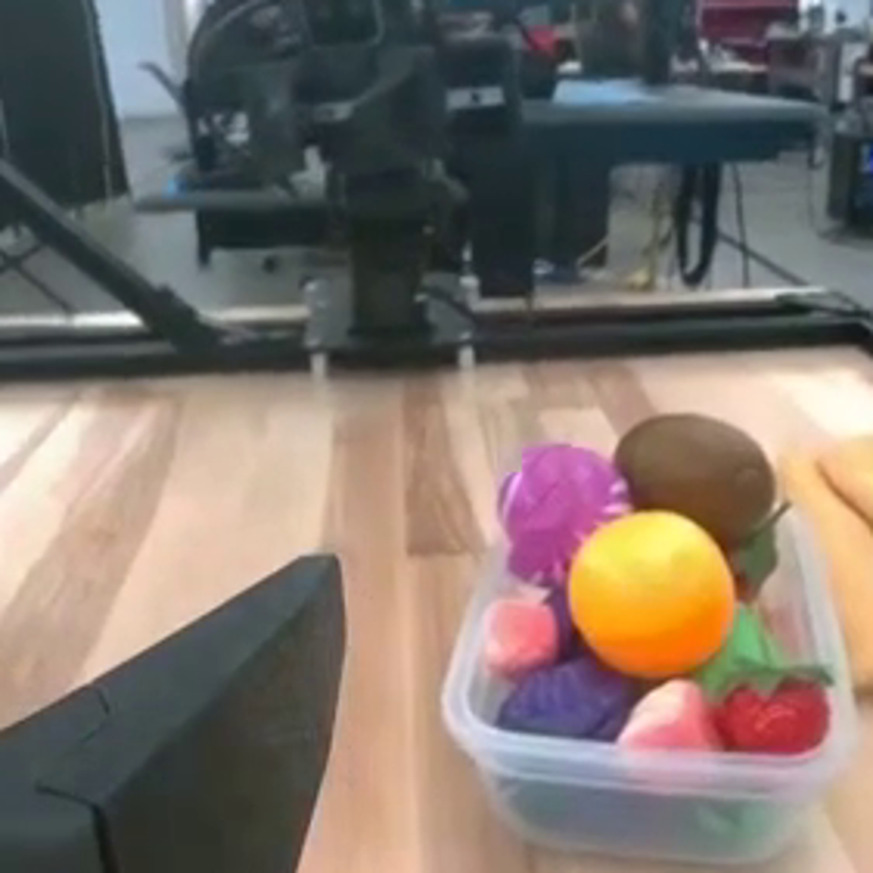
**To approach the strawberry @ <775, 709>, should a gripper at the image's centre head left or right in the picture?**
right

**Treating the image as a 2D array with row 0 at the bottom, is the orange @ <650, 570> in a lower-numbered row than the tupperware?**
no

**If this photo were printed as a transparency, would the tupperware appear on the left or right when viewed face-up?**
right

